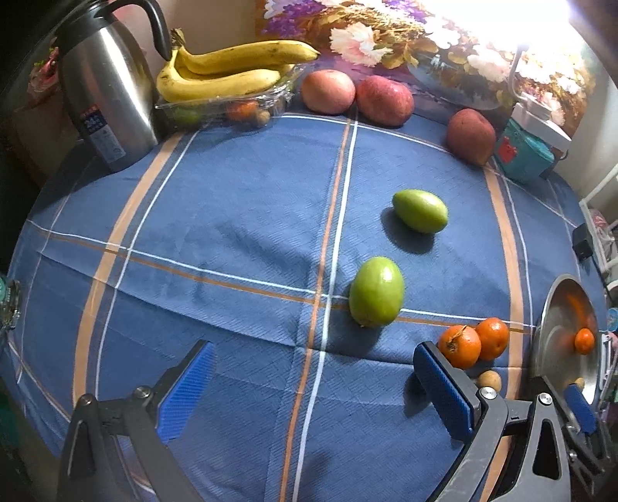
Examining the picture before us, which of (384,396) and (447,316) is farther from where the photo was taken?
(447,316)

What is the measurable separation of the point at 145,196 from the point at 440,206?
0.30 metres

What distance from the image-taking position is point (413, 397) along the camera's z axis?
15.2 cm

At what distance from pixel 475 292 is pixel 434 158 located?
0.17 m

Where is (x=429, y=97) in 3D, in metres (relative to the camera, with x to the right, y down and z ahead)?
(0.175, -0.263, 0.253)

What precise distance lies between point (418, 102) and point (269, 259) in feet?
1.07

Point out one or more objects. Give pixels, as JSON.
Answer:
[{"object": "kettle", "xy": [106, 83]}]

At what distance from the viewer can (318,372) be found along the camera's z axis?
157 mm

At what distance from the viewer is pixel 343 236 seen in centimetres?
19.7

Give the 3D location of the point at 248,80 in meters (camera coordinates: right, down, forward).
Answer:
(-0.072, -0.215, 0.194)

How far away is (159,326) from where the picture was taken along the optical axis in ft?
0.53

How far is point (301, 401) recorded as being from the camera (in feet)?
0.49

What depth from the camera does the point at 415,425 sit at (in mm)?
143

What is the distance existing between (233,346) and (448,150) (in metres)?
0.34

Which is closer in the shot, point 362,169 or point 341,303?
point 341,303

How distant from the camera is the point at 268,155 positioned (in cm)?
22.8

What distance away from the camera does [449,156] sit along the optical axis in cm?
24.7
